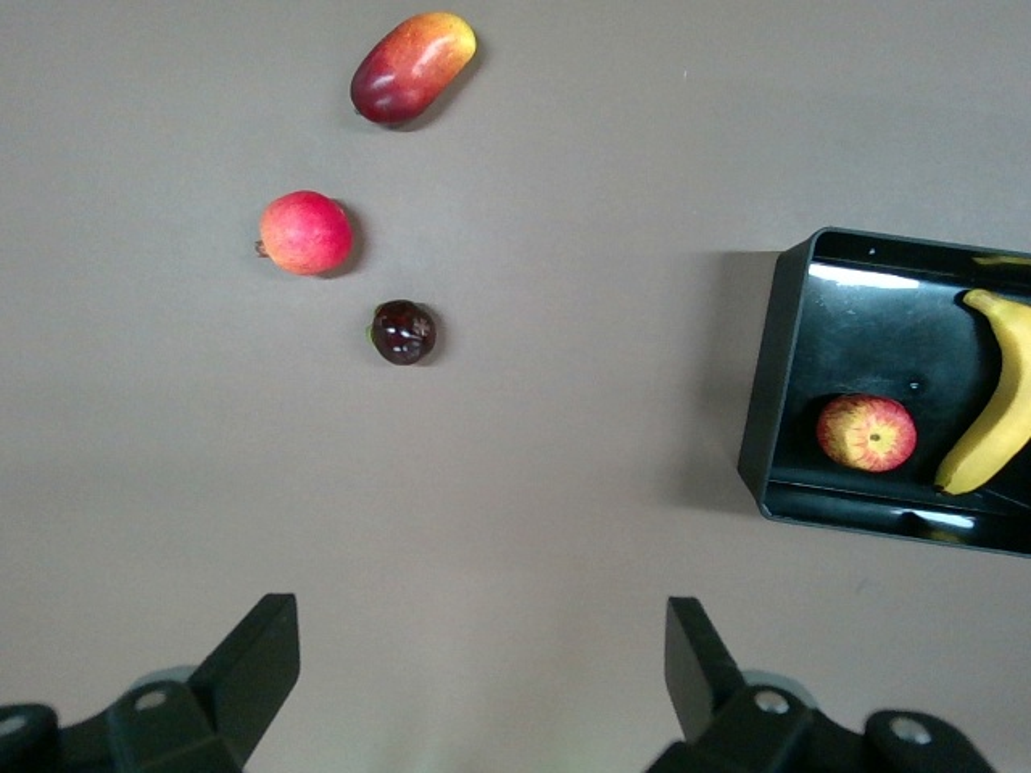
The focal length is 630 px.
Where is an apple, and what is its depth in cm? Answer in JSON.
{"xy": [869, 434], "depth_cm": 54.3}
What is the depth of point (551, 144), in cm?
58.4
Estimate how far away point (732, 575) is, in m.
0.63
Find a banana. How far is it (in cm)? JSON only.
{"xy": [999, 401], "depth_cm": 57.2}
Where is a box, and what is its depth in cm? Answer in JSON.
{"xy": [780, 377], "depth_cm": 51.2}
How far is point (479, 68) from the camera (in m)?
0.58
